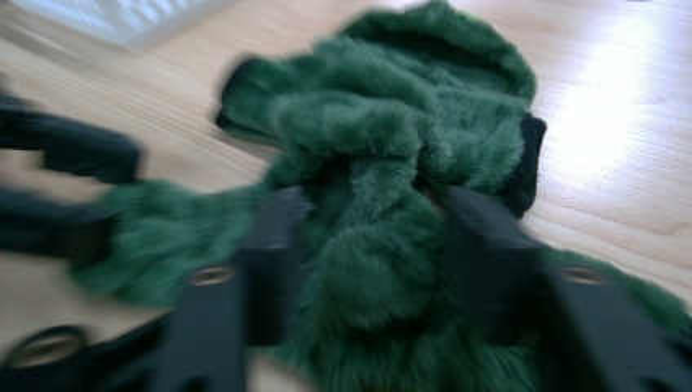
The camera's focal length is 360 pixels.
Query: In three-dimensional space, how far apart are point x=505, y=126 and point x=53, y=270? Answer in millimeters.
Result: roughly 210 mm
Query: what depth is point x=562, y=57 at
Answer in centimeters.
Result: roughly 24.6 cm
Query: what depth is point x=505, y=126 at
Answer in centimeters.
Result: roughly 15.3 cm
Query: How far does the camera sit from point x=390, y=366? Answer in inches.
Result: roughly 4.0 in
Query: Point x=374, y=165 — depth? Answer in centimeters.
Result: roughly 13.2 cm
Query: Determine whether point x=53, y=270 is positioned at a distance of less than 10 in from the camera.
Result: yep
